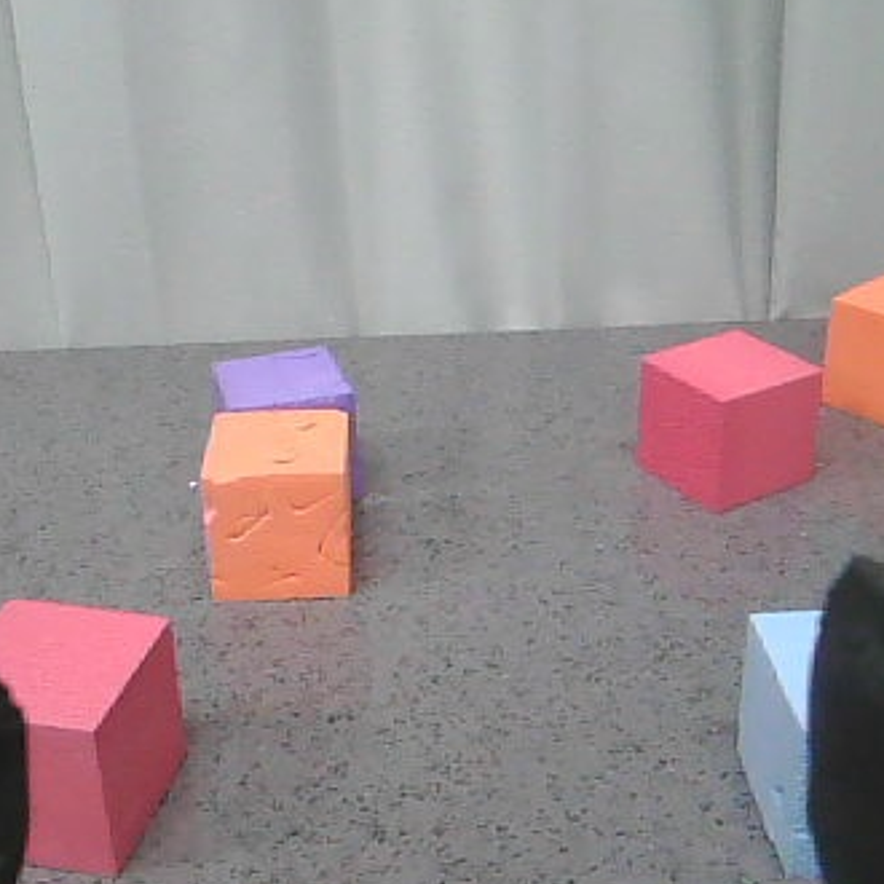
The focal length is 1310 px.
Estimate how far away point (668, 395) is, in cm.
63.0
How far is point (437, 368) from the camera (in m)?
0.784
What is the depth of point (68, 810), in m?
0.421
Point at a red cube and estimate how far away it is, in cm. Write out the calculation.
Position in the image: (727, 400)
Opposite edges: (642, 417), (816, 424)
Size in the image = sqrt((816 - 642)^2 + (424 - 417)^2) = 174 px
Physical size ≈ 8.2 cm
Distance from the camera = focal length * physical size / size in the image = 1310 * 8.2 / 174 = 61.7 cm
